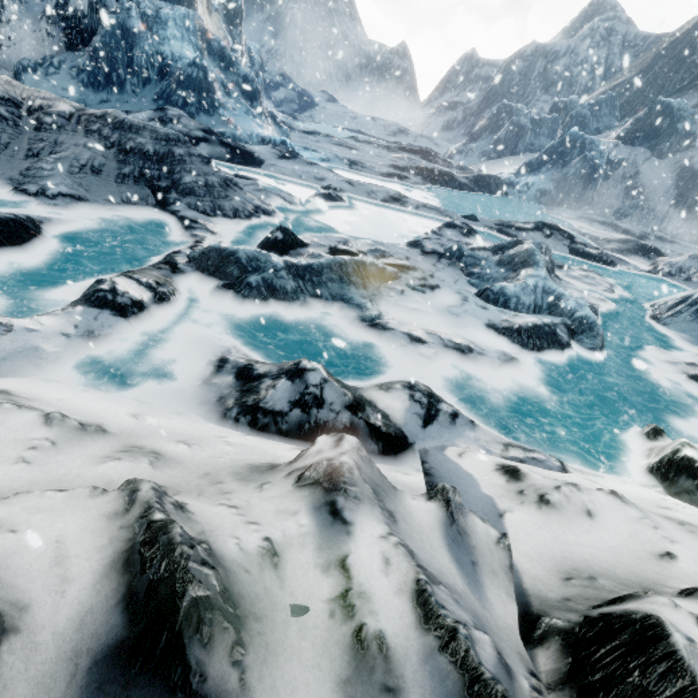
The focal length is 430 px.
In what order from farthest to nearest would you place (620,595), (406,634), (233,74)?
(233,74) → (620,595) → (406,634)

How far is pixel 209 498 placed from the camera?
2.76m

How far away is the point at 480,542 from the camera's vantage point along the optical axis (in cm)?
311

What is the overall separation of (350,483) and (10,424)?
8.20 feet

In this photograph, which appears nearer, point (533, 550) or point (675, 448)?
point (533, 550)

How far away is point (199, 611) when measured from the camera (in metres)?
1.88

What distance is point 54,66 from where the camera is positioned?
1991cm

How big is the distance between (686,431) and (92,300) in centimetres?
911

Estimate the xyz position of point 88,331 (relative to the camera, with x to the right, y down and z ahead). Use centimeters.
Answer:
(-307, -20, 516)

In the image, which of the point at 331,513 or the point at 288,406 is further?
the point at 288,406

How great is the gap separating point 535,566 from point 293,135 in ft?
110

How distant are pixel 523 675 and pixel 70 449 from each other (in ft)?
10.4

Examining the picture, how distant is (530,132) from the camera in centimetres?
4782

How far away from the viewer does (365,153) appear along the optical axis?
3382 cm

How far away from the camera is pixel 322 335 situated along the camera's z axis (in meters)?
7.06

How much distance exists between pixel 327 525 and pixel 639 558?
2.54 meters

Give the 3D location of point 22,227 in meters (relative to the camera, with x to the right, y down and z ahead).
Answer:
(-5.16, -1.91, 6.96)

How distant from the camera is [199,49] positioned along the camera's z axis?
2291 centimetres

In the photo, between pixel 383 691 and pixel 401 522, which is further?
pixel 401 522

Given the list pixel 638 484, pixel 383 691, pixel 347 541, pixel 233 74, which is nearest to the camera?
pixel 383 691

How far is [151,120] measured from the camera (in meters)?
17.4

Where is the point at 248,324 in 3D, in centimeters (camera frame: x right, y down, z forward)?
(-157, -38, 678)

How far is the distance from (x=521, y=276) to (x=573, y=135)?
35487mm
